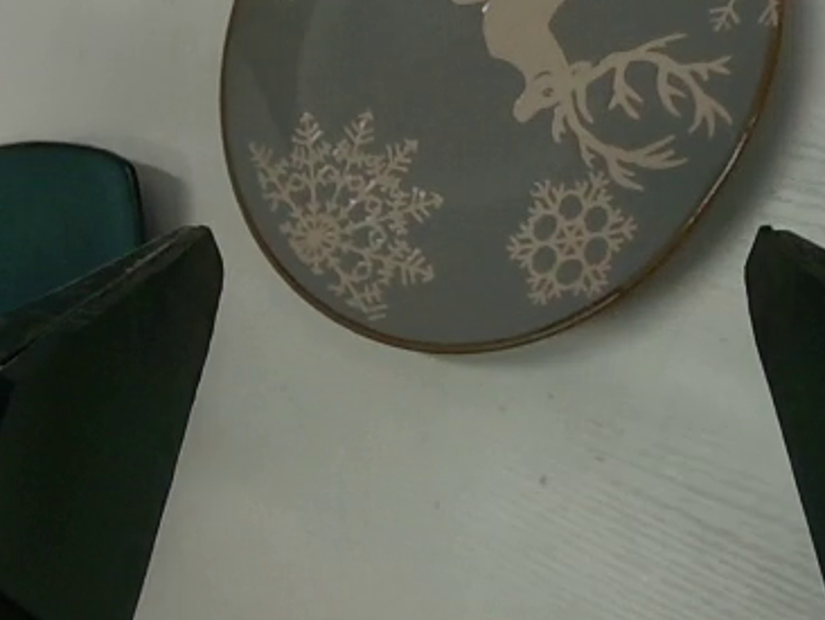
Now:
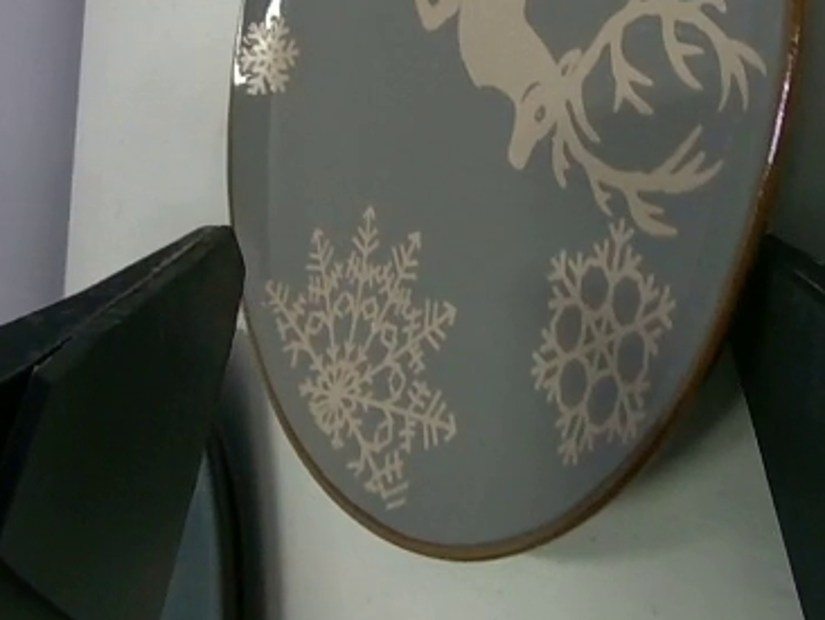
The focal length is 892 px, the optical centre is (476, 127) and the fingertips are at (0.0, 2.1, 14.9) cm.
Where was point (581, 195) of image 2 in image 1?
[571, 150]
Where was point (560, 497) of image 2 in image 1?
[529, 322]
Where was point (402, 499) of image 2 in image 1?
[382, 314]
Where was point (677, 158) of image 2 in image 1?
[652, 148]
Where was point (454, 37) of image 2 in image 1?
[479, 16]
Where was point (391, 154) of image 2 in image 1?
[397, 78]
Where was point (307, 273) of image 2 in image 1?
[292, 144]
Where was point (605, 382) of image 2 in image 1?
[572, 262]
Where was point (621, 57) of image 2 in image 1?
[622, 79]
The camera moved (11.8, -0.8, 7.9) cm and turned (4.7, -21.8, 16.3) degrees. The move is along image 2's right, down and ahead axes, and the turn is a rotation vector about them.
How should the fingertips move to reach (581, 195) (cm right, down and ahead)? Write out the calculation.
Same point in image 1: (571, 150)
Lens distortion: small
Corrected for the turn = (571, 150) rotated by (-4.7, 21.8, -16.3) degrees = (959, 147)
Shift in x = 959 - 581 = 378 px
Pixels from centre = 959 - 476 = 483 px
Depth = (focal length * move right - pixels from centre * move ahead) / shift = (892 * 11.8 - 483 * 7.9) / 378 = (10525.6 - 3815.7) / 378 = 6709.9 / 378 = 17.8 cm
Right of the camera = (x - centre x) * depth / focal length = (581 - 476) * 17.8 / 892 = 2.1 cm
Down from the camera = (y - centre y) * depth / focal length = (195 - 127) * 17.8 / 892 = 1.4 cm
Offset = (right, down, depth) - fingertips = (2.1, 1.4, 17.8) - (0.0, 2.1, 14.9) = (2.1, -0.7, 2.9) cm
If I closed now, would that point be between the fingertips? no
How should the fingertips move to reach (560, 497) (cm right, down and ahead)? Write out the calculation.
Same point in image 1: (529, 322)
Lens distortion: small
Corrected for the turn = (529, 322) rotated by (-4.7, 21.8, -16.3) degrees = (972, 349)
Shift in x = 972 - 560 = 412 px
Pixels from centre = 972 - 476 = 496 px
Depth = (focal length * move right - pixels from centre * move ahead) / shift = (892 * 11.8 - 496 * 7.9) / 412 = (10525.6 - 3918.4) / 412 = 6607.2 / 412 = 16.0 cm
Right of the camera = (x - centre x) * depth / focal length = (560 - 476) * 16.0 / 892 = 1.5 cm
Down from the camera = (y - centre y) * depth / focal length = (497 - 127) * 16.0 / 892 = 6.6 cm
Offset = (right, down, depth) - fingertips = (1.5, 6.6, 16.0) - (0.0, 2.1, 14.9) = (1.5, 4.5, 1.1) cm
If I closed now, would that point be between the fingertips? no
